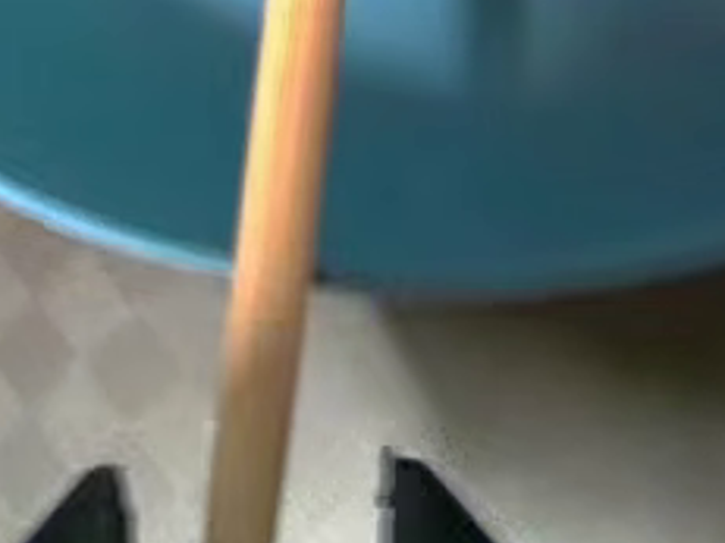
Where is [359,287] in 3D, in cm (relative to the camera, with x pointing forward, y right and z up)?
(9.5, -0.1, -0.1)

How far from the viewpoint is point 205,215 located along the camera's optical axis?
105mm

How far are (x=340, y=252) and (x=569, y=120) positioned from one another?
1.54 inches

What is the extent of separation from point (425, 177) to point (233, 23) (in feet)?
0.137

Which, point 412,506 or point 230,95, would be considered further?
point 230,95

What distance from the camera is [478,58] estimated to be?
0.134 meters

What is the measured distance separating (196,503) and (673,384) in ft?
0.224

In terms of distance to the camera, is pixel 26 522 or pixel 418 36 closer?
pixel 418 36

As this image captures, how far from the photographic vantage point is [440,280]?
3.65 inches

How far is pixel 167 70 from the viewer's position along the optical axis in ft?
0.442

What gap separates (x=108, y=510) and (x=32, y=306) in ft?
0.258

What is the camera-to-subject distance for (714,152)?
103mm

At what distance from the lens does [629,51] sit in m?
0.127

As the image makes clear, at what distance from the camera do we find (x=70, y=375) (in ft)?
0.508

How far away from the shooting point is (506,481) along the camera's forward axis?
0.142m

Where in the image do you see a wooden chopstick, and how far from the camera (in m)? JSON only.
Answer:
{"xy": [293, 89], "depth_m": 0.084}

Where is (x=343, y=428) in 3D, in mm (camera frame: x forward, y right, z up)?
(146, -3, -22)

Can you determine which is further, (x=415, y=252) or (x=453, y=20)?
(x=453, y=20)
